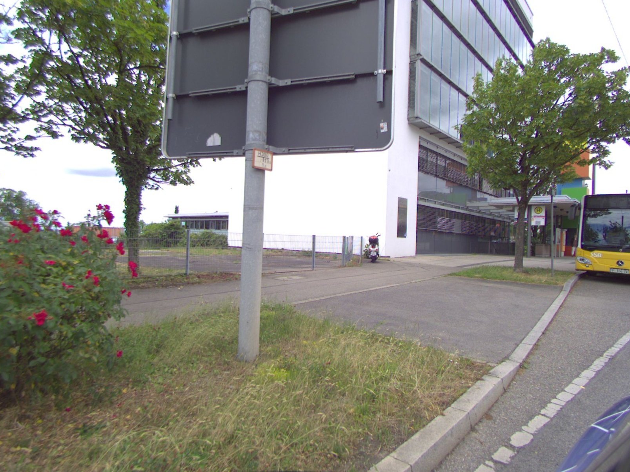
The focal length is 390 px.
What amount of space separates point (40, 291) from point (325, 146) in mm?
2793

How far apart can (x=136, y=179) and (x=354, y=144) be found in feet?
24.3

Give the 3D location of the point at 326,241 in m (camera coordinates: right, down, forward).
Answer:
(0.61, 0.30, 22.04)

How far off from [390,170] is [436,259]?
4696 millimetres

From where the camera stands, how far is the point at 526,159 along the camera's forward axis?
13687mm

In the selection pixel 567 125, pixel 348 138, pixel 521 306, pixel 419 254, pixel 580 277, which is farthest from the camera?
pixel 419 254

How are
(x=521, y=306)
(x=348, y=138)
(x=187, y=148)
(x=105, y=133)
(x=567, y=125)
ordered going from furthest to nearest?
(x=567, y=125)
(x=105, y=133)
(x=521, y=306)
(x=187, y=148)
(x=348, y=138)

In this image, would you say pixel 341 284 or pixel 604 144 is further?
pixel 604 144

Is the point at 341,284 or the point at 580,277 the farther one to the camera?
the point at 580,277

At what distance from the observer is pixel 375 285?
32.8 feet

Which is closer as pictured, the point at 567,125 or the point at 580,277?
the point at 567,125

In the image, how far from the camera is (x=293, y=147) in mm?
4140

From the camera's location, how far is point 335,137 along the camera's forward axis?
408 centimetres

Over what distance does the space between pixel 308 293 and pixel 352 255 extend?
34.8ft

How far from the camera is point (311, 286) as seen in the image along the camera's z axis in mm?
9299

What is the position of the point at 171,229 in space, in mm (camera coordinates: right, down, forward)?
(-3424, -144, 9084)

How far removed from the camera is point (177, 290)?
820cm

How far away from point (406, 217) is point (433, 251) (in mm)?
4103

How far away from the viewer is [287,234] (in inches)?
955

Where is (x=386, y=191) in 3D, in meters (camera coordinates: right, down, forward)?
(3.46, -2.12, 19.47)

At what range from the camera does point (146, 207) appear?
383 inches

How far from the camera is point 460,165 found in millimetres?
26264

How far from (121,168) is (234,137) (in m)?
6.44
